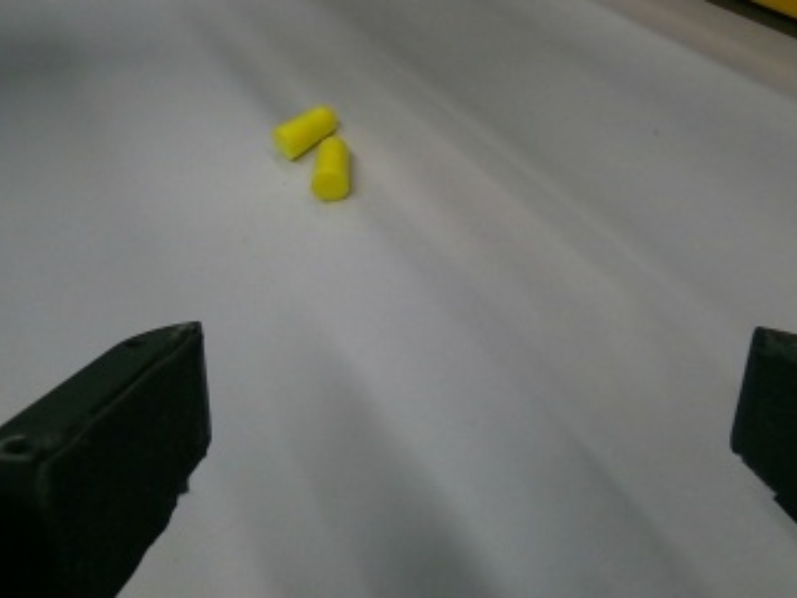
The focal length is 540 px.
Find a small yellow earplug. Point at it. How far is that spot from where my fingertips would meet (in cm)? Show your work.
Where the fingertips would meet: pixel (458, 330), depth ≈ 11.2 cm
Small yellow earplug: pixel (297, 135), depth ≈ 19.8 cm
Forward = object depth − fingertip depth = 19.8 − 11.2 = 8.6 cm
Right of the fingertips ≈ -5.2 cm
Down from the fingertips ≈ -6.6 cm
Straight-line distance = √(forward² + right² + down²) = √(8.6² + (-5.2)² + (-6.6)²) = 12.0 cm
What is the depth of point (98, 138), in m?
0.23
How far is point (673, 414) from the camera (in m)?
0.13
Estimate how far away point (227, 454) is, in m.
0.14
